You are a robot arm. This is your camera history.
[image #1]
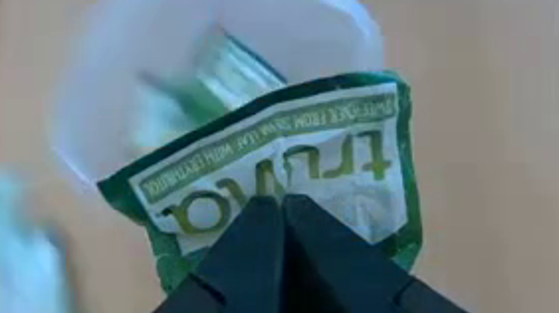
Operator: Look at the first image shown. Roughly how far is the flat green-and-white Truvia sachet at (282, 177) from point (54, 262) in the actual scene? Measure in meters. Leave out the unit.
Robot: 0.144
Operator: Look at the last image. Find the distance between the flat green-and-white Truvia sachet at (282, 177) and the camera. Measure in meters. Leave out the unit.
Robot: 0.107
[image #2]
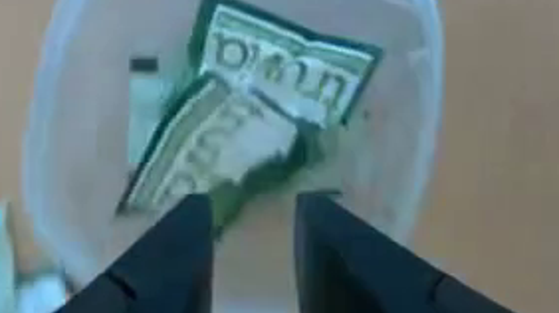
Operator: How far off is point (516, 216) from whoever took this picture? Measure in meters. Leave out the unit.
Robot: 0.180
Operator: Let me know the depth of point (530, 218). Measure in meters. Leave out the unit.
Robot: 0.180
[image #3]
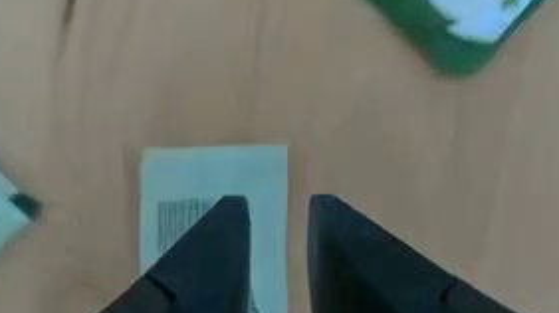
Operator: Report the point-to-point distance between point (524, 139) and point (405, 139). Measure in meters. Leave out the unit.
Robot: 0.029
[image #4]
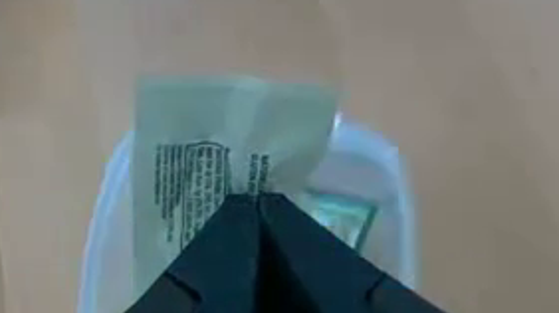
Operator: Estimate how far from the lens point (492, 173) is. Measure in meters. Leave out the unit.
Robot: 0.211
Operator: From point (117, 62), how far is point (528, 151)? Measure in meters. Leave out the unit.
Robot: 0.146
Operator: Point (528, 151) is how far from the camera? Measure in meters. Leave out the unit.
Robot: 0.211
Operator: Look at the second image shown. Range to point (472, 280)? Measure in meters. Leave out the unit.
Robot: 0.181
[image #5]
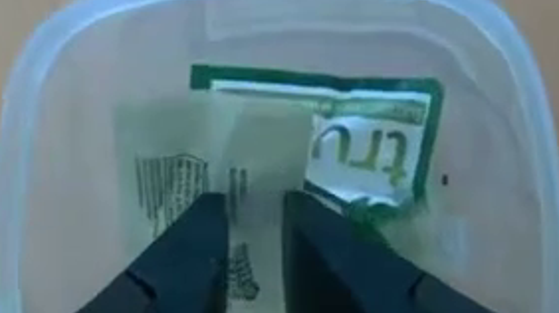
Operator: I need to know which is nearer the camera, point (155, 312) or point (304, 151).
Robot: point (155, 312)
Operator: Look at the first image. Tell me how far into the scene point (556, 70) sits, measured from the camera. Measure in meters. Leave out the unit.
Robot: 0.238
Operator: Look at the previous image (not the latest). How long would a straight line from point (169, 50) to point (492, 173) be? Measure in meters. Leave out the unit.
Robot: 0.120
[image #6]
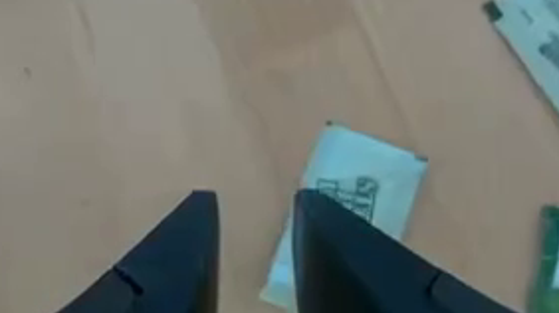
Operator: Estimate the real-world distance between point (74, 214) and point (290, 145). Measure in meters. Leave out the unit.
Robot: 0.073
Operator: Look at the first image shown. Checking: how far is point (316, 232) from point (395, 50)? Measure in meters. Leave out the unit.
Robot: 0.164
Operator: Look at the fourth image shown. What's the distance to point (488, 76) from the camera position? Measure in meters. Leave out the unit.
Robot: 0.217
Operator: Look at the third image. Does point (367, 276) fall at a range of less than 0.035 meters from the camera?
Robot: no
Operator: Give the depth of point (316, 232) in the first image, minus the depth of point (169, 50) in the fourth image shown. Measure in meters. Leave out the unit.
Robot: -0.148
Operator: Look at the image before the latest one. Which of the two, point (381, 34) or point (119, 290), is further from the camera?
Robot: point (381, 34)
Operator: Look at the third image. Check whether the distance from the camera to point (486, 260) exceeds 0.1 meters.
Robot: yes
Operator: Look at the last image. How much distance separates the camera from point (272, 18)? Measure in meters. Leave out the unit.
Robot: 0.211
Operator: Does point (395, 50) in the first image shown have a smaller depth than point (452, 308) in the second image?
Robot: no
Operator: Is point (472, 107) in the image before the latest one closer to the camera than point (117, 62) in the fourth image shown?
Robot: yes
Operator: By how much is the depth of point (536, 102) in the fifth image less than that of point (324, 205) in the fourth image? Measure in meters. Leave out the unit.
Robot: 0.073
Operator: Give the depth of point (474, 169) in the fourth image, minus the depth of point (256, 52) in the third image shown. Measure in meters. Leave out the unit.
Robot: 0.065
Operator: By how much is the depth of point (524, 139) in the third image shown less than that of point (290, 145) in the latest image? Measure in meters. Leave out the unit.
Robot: 0.049
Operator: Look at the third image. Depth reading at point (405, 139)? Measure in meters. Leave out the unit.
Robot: 0.155
